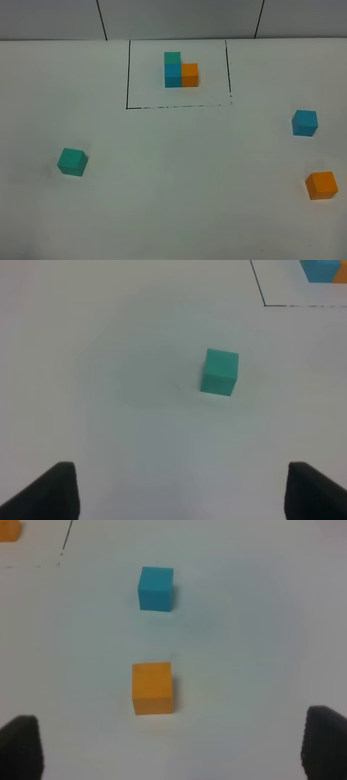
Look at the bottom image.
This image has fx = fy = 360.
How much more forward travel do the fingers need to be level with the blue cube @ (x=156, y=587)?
I'd say 33.6 centimetres.
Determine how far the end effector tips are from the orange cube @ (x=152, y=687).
About 24.3 centimetres straight-line.
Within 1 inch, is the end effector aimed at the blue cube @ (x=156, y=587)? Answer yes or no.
No.
